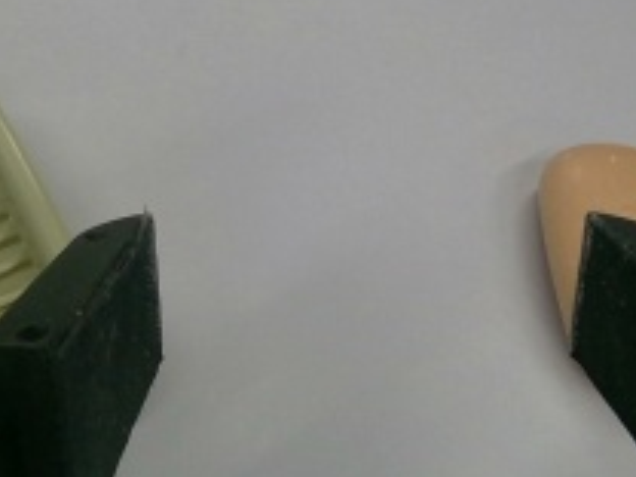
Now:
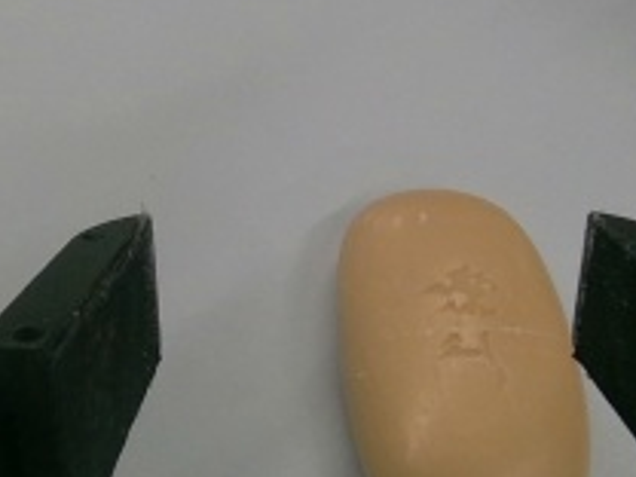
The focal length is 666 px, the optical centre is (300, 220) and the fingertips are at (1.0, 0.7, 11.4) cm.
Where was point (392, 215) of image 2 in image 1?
[587, 157]
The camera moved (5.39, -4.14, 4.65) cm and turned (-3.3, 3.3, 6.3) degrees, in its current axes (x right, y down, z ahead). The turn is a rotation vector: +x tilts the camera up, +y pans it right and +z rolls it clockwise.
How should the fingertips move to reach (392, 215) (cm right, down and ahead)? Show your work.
In image 1: (587, 157)
Lens distortion: small
Without the rotation = (587, 157) rotated by (3.3, -3.3, -6.3) degrees = (534, 91)
Disparity in x = 534 - 392 = 142 px
Pixels from centre = 534 - 300 = 234 px
Depth = (focal length * move right - pixels from centre * move ahead) / disparity = (666 * 5.39 - 234 * 4.65) / 142 = (3589.74 - 1088.1) / 142 = 2501.64 / 142 = 17.6 cm
Right of the camera = (x - centre x) * depth / focal length = (392 - 300) * 17.6 / 666 = 2.4 cm
Down from the camera = (y - centre y) * depth / focal length = (215 - 220) * 17.6 / 666 = -0.1 cm
From the fingertips = (right, down, depth) - fingertips = (2.4, -0.1, 17.6) - (1.0, 0.7, 11.4) = (1.4, -0.8, 6.2) cm
Between the fingers? no
